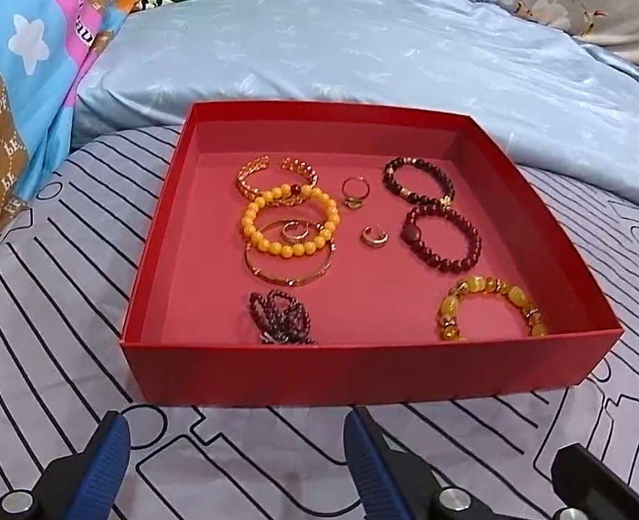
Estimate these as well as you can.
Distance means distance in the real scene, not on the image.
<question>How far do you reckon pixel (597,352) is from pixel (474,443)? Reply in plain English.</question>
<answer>Around 8.2 cm, point to point.</answer>
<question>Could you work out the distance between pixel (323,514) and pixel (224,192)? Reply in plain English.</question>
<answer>23.0 cm or so.</answer>
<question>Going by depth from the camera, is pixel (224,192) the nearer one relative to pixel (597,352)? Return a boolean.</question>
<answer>False</answer>
